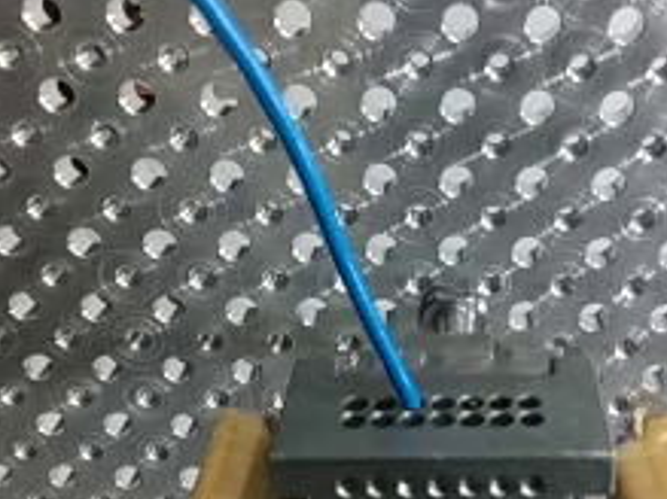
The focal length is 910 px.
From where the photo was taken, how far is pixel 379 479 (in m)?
0.12

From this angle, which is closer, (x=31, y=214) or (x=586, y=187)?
(x=586, y=187)

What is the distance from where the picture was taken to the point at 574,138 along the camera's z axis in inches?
9.14

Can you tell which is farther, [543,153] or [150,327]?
[150,327]

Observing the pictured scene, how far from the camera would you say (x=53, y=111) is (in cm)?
24.6

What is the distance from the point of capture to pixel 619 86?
0.738 ft

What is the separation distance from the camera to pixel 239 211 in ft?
0.82

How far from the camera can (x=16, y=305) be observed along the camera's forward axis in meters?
0.27

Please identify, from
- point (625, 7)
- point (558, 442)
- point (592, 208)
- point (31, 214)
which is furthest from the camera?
point (31, 214)

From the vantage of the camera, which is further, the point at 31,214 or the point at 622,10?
the point at 31,214

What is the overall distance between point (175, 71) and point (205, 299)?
6.4cm

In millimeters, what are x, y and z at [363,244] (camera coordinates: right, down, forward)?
(8, -1, 251)

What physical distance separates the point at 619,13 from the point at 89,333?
0.17m

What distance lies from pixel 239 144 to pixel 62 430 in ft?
0.36

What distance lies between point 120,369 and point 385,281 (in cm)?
8.3

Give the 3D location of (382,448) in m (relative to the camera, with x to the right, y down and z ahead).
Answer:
(0.006, 0.026, 0.119)

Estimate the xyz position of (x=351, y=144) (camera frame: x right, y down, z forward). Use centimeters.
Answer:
(0.5, -2.7, 24.0)

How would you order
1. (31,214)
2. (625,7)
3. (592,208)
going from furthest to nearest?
(31,214) → (592,208) → (625,7)

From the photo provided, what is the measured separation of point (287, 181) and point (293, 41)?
0.119 ft

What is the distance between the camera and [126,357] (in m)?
0.28

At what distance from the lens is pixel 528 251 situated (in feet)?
0.81

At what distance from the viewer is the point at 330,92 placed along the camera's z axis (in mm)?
235
